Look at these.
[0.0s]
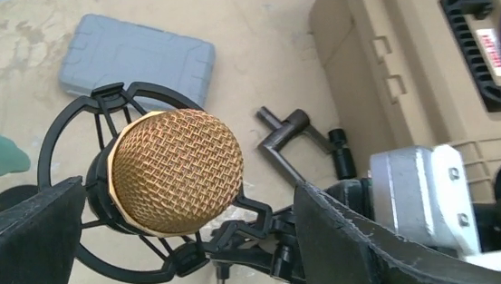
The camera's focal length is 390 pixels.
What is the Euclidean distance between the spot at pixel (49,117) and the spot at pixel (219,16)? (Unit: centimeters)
30.7 cm
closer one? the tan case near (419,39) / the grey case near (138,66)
the tan case
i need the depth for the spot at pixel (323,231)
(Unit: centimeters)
11.5 cm
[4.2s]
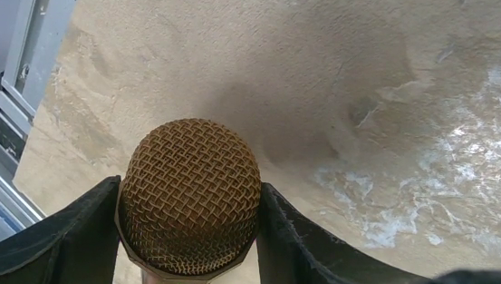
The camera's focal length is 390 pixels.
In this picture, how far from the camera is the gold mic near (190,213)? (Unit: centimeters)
12.1 cm
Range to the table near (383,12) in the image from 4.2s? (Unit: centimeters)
10.9 cm
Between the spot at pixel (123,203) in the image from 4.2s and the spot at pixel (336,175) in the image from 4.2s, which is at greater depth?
the spot at pixel (336,175) in the image from 4.2s
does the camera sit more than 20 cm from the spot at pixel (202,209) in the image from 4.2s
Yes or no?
no
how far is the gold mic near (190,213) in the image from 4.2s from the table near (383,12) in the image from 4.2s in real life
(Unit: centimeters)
8.1 cm
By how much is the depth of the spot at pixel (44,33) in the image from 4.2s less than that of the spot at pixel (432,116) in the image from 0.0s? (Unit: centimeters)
19.5 cm
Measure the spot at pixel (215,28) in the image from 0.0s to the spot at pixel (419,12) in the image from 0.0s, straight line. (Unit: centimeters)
30.9 cm
